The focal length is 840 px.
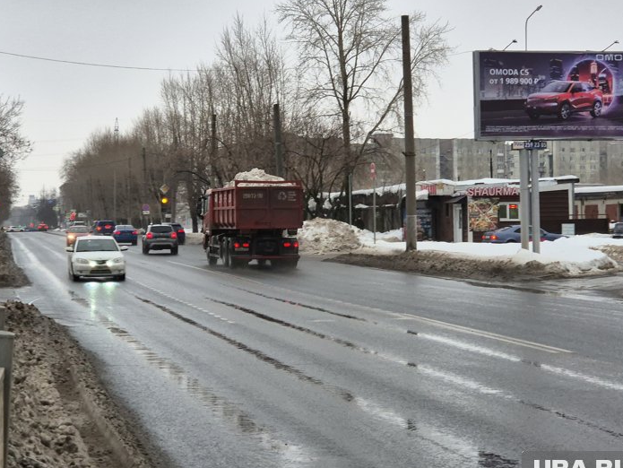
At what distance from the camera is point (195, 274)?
27.9 m

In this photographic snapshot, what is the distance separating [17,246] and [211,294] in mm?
40179

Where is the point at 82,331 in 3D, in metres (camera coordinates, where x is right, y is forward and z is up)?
(-3.75, 13.78, -1.60)

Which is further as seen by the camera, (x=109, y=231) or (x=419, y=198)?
(x=109, y=231)

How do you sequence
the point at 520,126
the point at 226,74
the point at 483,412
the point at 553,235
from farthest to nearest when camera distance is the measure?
1. the point at 226,74
2. the point at 553,235
3. the point at 520,126
4. the point at 483,412

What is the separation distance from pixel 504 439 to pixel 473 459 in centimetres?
62

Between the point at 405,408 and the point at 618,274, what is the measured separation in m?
17.9

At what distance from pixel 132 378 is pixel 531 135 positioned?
65.6ft

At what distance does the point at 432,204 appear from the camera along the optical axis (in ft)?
169

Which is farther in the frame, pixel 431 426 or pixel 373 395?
pixel 373 395

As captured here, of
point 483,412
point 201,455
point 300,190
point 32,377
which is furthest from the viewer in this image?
point 300,190

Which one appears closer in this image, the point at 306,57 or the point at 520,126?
the point at 520,126

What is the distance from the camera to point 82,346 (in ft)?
39.3

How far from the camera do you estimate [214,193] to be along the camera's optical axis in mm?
34235

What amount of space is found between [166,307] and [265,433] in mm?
10824

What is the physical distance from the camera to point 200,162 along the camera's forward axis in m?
69.5

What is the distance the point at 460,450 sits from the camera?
20.4ft

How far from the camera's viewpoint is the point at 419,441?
6474mm

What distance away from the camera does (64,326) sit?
14.3 m

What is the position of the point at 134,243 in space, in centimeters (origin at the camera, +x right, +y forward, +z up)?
(-1326, 6269, -70)

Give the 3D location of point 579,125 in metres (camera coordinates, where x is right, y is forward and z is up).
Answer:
(8.67, 27.29, 3.50)

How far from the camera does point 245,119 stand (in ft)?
201

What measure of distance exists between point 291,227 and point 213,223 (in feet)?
13.3
